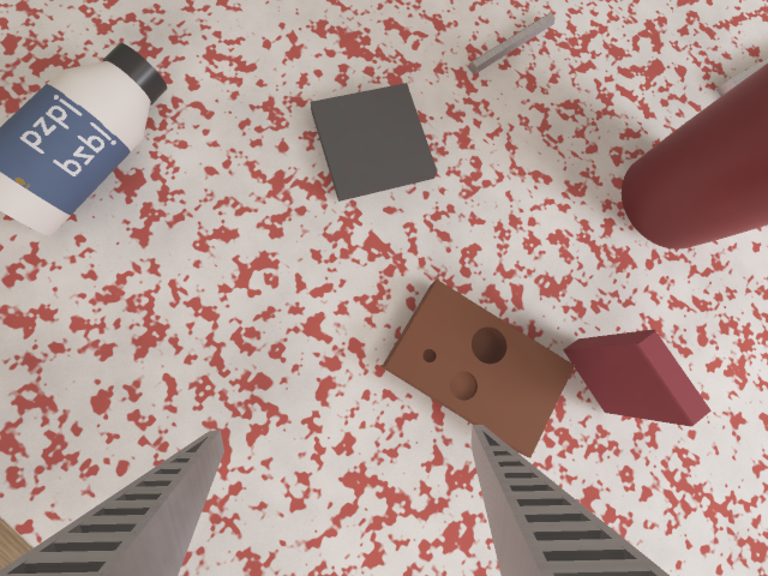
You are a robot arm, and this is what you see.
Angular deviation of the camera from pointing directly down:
13°
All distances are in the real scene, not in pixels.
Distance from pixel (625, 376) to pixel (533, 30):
24 centimeters
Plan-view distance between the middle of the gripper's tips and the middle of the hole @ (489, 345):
9 centimeters
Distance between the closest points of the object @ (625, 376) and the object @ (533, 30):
19 centimeters
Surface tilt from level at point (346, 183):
0°
